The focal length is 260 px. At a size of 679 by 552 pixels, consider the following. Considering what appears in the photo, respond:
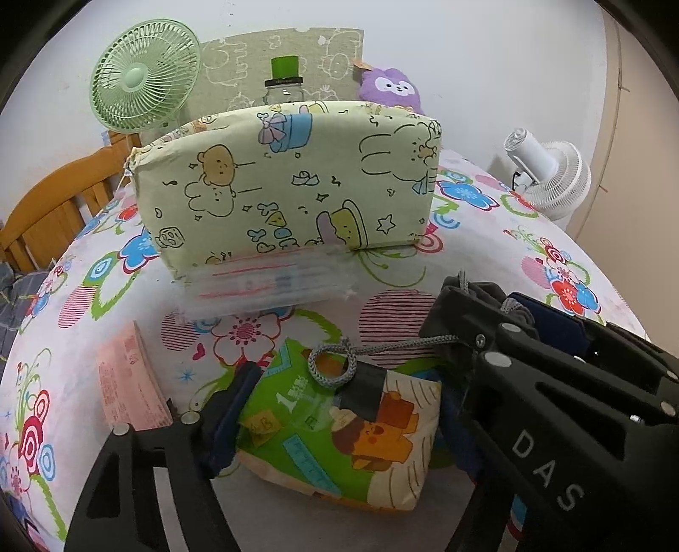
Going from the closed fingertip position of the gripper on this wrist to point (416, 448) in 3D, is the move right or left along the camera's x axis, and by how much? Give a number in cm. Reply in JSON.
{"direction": "right", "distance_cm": 2.6}

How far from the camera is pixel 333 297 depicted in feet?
0.513

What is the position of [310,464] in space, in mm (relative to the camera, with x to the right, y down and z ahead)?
(-11, 57, 76)

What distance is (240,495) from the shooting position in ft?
0.261

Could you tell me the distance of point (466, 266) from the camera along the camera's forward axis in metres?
0.182

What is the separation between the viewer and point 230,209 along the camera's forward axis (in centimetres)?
13.8

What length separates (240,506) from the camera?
2.99 inches

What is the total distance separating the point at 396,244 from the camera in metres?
0.190

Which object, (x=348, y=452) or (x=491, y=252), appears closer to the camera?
(x=348, y=452)

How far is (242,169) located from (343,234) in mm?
79

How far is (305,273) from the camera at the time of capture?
150 mm

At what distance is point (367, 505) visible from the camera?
0.069m

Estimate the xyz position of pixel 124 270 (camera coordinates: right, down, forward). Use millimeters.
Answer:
(-203, -25, 179)

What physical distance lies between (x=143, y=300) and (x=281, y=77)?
1.442 feet

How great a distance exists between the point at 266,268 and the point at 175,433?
10.2 centimetres

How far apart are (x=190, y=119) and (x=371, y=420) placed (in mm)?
688

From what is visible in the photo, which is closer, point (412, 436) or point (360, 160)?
point (412, 436)

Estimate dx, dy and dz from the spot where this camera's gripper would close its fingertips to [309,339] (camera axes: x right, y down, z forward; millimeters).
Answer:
(-17, -12, 7)

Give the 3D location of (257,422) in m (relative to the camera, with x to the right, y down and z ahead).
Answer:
(-0.030, 0.044, 0.081)

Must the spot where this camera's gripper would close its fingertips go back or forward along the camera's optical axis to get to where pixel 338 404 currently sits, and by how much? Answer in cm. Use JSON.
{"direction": "back", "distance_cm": 3.9}

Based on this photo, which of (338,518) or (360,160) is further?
(360,160)

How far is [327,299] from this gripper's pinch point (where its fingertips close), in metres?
0.042

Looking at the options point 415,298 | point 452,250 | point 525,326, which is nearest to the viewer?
point 525,326

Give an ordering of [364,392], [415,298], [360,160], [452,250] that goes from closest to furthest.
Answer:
[364,392]
[360,160]
[415,298]
[452,250]

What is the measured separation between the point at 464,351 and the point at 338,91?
0.629m

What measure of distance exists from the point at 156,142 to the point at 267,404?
189mm

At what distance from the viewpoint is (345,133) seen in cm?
12.1
